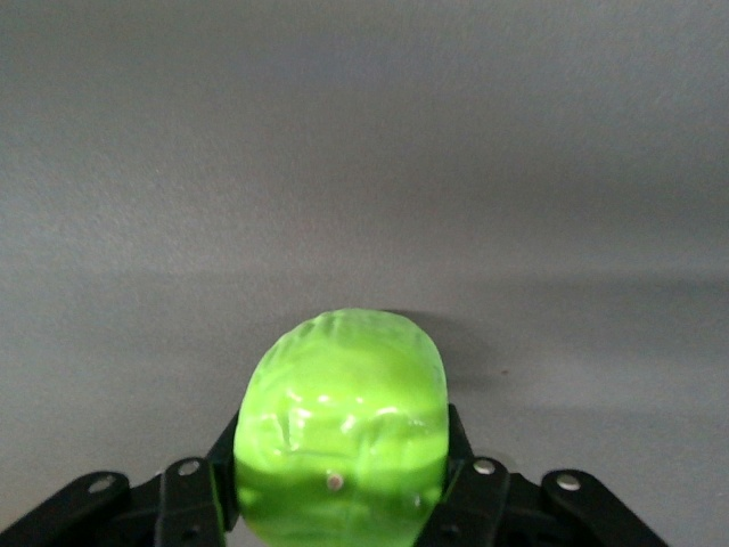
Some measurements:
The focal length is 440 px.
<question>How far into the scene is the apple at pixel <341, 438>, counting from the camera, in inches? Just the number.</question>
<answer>4.4</answer>
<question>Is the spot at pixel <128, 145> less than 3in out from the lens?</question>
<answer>No.</answer>
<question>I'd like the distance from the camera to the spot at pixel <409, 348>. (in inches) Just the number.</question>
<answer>5.0</answer>
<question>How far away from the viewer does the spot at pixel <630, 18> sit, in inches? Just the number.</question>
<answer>6.5</answer>
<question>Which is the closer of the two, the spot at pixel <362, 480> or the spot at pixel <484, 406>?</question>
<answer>spot at pixel <362, 480></answer>
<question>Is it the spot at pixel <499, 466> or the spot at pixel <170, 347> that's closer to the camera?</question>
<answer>spot at pixel <499, 466></answer>
